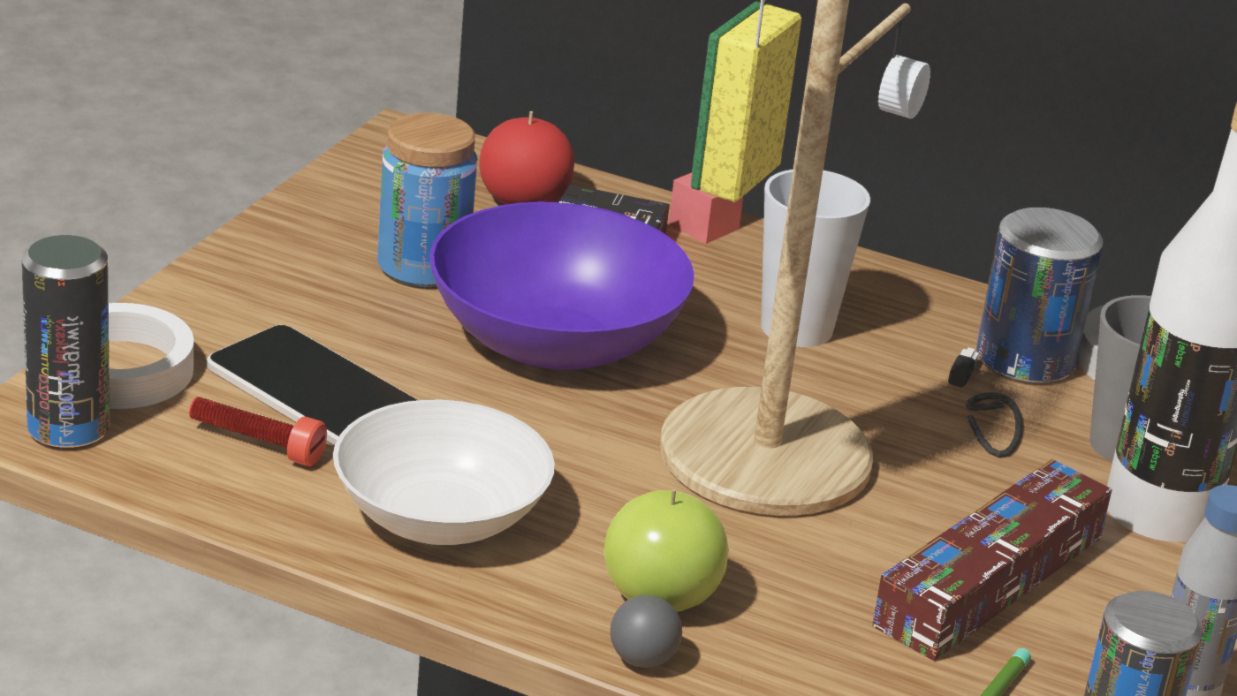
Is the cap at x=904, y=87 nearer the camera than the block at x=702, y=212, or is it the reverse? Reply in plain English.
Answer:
The cap is nearer.
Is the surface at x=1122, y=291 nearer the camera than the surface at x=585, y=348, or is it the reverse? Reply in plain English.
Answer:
The surface at x=585, y=348 is nearer.
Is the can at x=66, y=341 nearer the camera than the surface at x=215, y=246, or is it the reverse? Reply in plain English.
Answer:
The can at x=66, y=341 is nearer.
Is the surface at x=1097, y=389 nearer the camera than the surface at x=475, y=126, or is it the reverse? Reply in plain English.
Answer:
The surface at x=1097, y=389 is nearer.
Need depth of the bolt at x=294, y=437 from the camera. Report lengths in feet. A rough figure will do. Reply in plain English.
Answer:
Approximately 5 ft.
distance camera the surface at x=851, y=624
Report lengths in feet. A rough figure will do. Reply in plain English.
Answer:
Somewhere near 5 ft.
